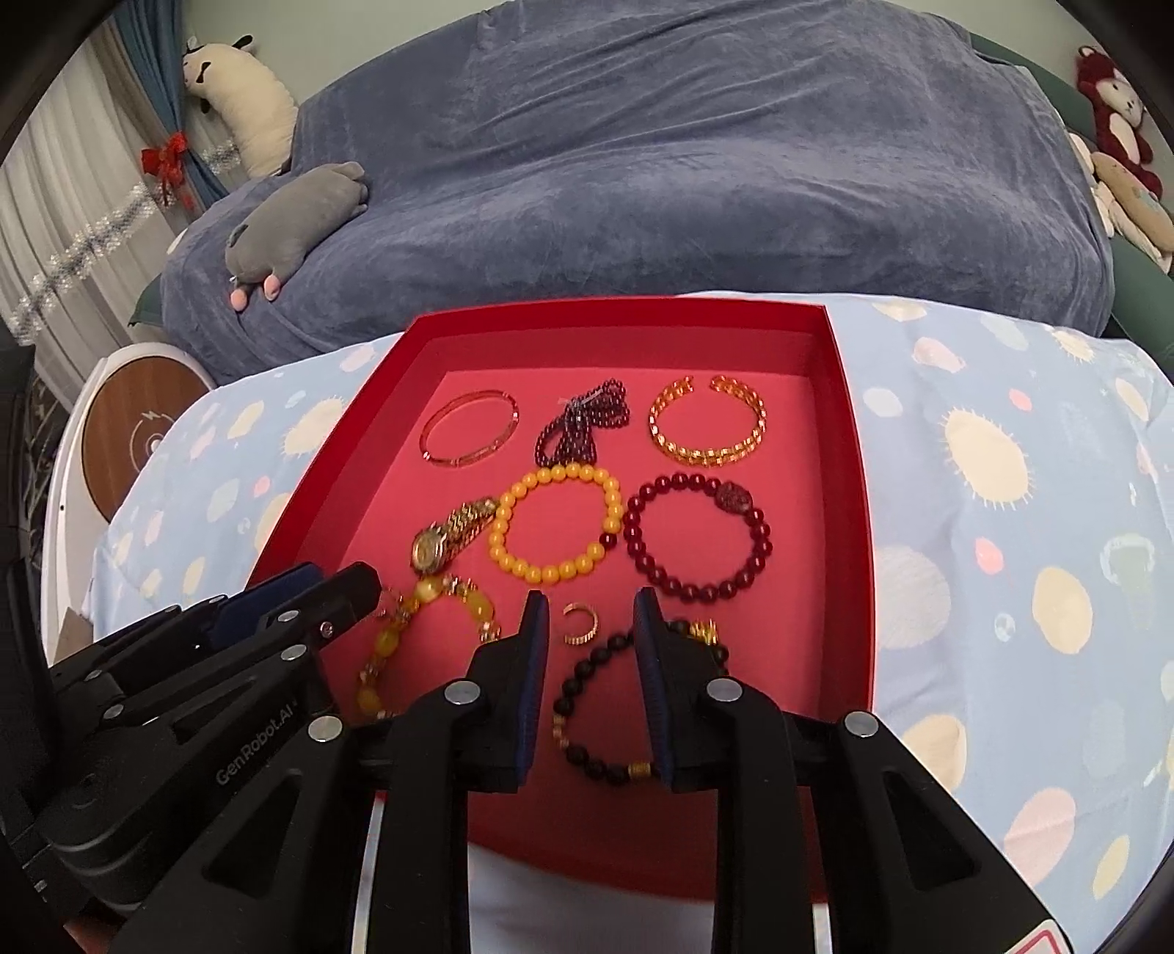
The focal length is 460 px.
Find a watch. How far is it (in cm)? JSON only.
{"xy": [438, 541], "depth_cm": 20.1}
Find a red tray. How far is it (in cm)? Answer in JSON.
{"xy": [797, 634], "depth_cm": 15.4}
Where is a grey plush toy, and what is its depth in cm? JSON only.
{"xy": [312, 207], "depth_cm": 77.8}
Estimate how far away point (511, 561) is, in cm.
19.6
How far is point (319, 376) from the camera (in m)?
0.359
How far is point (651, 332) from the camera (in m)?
0.234
